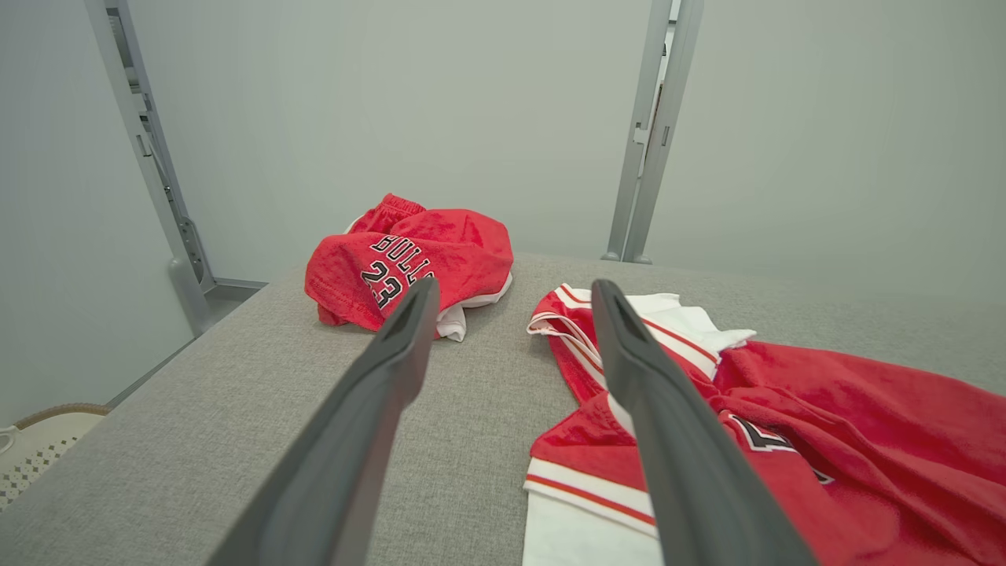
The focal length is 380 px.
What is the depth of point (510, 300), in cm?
38.5
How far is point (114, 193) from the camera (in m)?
0.569
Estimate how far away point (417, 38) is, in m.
0.669
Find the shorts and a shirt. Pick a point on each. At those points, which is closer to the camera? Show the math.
Shorts: pixel (417, 251), depth ≈ 32.6 cm
Shirt: pixel (826, 394), depth ≈ 24.3 cm
Compare the depths: 24.3 < 32.6
Closer to the camera: shirt
